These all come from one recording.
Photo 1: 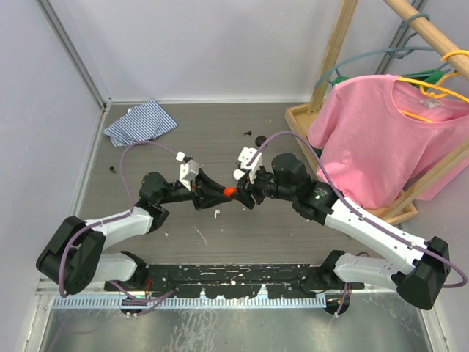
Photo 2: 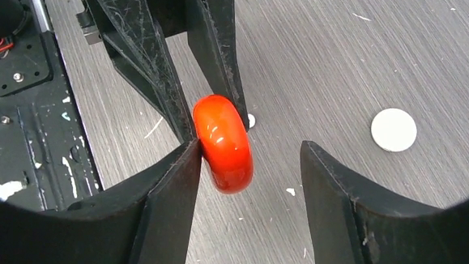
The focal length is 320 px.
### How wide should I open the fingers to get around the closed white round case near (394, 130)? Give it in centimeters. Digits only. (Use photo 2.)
5.0

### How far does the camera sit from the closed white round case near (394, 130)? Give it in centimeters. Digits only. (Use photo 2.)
35.5

